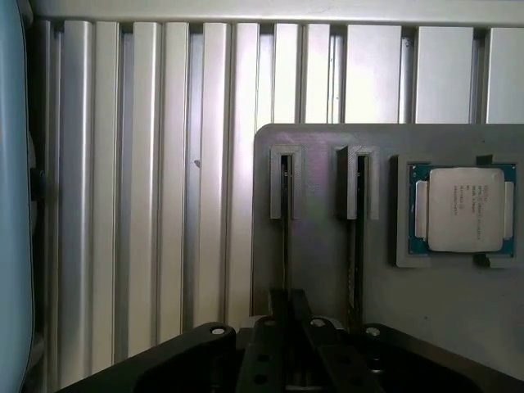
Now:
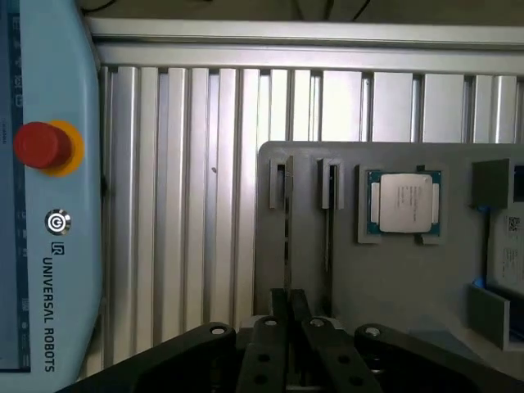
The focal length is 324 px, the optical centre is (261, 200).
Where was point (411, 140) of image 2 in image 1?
[469, 121]
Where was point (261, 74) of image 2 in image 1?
[261, 30]
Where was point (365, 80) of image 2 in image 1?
[404, 39]
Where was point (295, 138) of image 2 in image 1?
[307, 119]
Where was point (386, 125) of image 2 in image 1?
[434, 101]
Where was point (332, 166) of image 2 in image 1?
[360, 157]
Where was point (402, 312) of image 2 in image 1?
hidden
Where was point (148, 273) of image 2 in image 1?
[108, 301]
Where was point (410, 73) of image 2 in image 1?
[470, 27]
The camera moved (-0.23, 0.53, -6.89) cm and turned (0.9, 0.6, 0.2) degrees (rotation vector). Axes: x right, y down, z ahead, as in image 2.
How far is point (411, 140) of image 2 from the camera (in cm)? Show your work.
In image 1: (469, 121)
Lens distortion: small
Corrected for the turn = (469, 121) rotated by (-0.9, -0.6, -0.2) degrees = (463, 126)
Disparity in x = 463 - 411 = 52 px
Pixels from centre = 463 - 261 = 202 px
Depth = (focal length * move right - pixels from centre * move ahead) / disparity = (324 * (-0.23) - 202 * (-6.89)) / 52 = (-74.52 - (-1391.78)) / 52 = 1317.26 / 52 = 25.3 cm
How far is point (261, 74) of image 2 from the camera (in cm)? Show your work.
In image 1: (261, 30)
Lens distortion: small
Corrected for the turn = (261, 30) rotated by (-0.9, -0.6, -0.2) degrees = (257, 36)
Disparity in y = 36 - 74 = -38 px
Pixels from centre = 36 - 200 = -164 px
Depth = (focal length * move down - pixels from centre * move ahead) / disparity = (324 * 0.53 - (-164) * (-6.89)) / (-38) = (171.72 - 1129.96) / (-38) = -958.24 / (-38) = 25.2 cm
